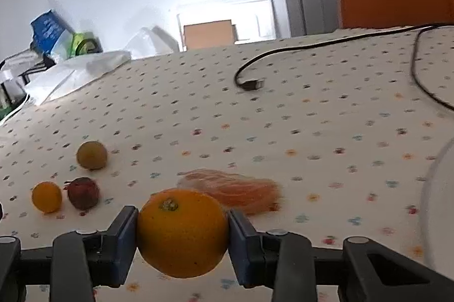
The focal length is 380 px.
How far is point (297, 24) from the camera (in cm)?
165.8
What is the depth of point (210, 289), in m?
0.193
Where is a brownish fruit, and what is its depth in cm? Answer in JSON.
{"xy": [92, 155], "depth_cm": 32.3}
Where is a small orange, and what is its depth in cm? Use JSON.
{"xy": [184, 239], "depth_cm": 11.5}
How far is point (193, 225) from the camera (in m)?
0.116
